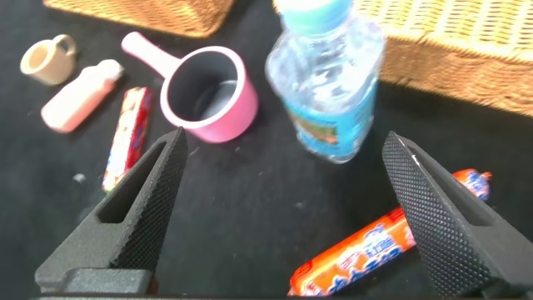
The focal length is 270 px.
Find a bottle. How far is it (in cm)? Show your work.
Pixel: (78, 98)
Endpoints: (49, 127), (115, 61)
Span in the image = √((115 - 49)² + (127 - 61)²) = 93 px
Physical span ≈ 12.2 cm
Distance = focal length × physical span / span in the image = 270 × 12.2 / 93 = 35.4 cm
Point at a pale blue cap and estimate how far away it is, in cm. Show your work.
Pixel: (311, 17)
Endpoints: (281, 17), (347, 17)
Span in the image = 347 - 281 = 66 px
Physical span ≈ 2.8 cm
Distance = focal length × physical span / span in the image = 270 × 2.8 / 66 = 11.5 cm
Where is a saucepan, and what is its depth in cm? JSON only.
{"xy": [210, 104], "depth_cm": 31.6}
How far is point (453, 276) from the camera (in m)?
0.078
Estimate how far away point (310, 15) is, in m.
0.110
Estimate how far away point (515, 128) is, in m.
0.218
